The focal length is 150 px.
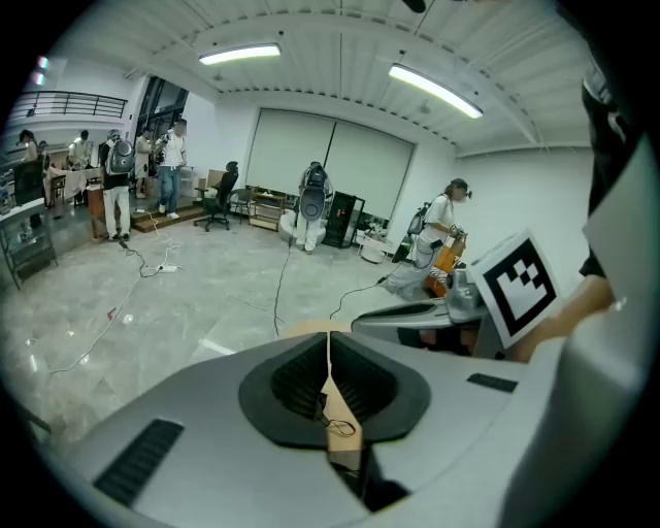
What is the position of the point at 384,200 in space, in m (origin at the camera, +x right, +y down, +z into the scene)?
(1.231, -1.309, 3.194)

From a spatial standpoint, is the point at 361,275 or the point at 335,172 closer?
the point at 361,275

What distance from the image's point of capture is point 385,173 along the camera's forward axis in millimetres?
2974

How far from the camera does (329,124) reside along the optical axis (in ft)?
8.63

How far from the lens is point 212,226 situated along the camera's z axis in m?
2.36

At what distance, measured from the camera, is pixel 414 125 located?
7.687 feet

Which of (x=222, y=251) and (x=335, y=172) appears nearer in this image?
(x=222, y=251)

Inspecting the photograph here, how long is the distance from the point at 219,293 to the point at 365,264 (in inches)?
86.24

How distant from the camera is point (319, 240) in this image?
2.80 metres

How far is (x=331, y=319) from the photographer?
1.31m

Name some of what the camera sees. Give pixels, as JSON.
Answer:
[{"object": "hall", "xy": [144, 165]}]

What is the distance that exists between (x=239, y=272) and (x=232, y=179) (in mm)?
1642

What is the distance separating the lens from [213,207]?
208.8 centimetres

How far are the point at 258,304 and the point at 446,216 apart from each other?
2.06 m

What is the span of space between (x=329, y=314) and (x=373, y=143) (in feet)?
11.02

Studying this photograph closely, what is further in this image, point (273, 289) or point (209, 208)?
point (209, 208)

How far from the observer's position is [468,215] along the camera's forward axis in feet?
7.42

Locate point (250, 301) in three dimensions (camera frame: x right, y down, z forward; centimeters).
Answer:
(-66.2, 35.4, 122.4)
